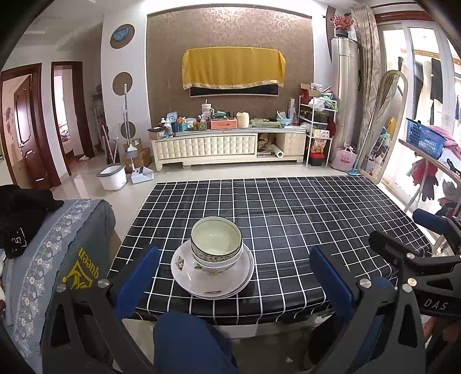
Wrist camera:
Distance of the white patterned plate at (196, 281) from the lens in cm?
34.6 centimetres
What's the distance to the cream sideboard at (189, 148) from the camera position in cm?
178.3 centimetres
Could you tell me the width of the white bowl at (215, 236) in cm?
10.0 centimetres
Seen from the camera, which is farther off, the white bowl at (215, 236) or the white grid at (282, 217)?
the white grid
